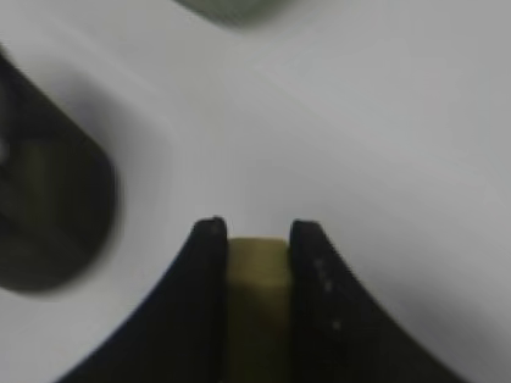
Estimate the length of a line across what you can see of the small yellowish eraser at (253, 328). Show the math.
True size ≈ 1.0 cm
Edge pixels: (227, 328), (289, 328)
Size in the image = 289 - 227 = 62 px
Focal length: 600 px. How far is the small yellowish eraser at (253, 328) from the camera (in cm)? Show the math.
Depth = focal length * true size / size in the image = 600 * 1.0 / 62 = 9.7 cm
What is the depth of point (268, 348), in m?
0.098
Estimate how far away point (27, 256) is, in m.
0.241
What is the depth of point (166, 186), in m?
0.278
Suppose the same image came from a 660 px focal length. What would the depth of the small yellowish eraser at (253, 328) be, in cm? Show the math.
Depth = focal length * true size / size in the image = 660 * 1.0 / 62 = 10.6 cm
